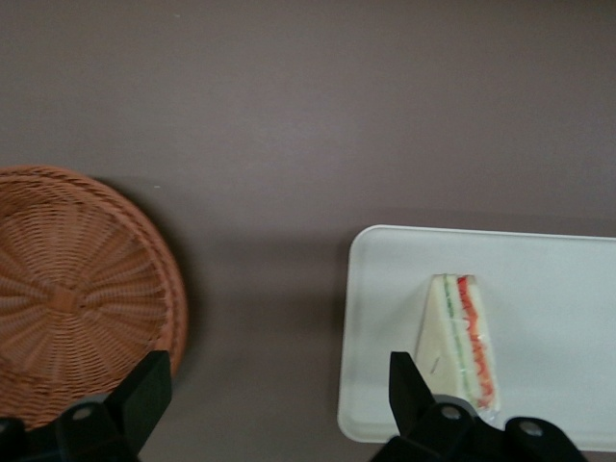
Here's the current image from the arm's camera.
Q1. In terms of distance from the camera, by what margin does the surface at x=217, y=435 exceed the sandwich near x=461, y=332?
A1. Depth difference is 2.8in.

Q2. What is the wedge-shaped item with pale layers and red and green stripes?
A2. A sandwich

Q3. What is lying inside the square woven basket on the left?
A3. The woven basket is round, not square, and nothing can be seen lying in it.

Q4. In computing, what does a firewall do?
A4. It monitors network traffic and blocks connections that its rules don't allow.

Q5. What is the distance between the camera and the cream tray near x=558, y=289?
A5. I'd say 17.2in.

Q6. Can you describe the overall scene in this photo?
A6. A round woven basket sits on the left and a pale rectangular tray holding a wrapped sandwich sits on the right, both on a plain grey-brown surface. Black gripper parts reach in from the bottom edge.

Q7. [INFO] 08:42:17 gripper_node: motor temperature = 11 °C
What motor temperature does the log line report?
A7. 11 °C

